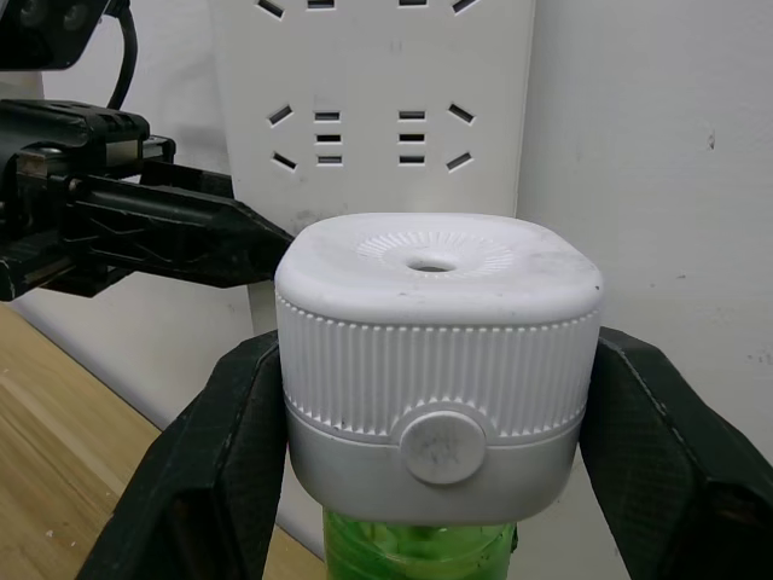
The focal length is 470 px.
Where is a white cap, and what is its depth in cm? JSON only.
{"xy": [439, 332], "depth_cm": 6.7}
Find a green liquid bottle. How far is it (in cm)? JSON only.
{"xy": [364, 550], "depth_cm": 8.8}
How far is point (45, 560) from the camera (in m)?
0.288
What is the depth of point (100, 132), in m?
0.140
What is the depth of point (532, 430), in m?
0.073
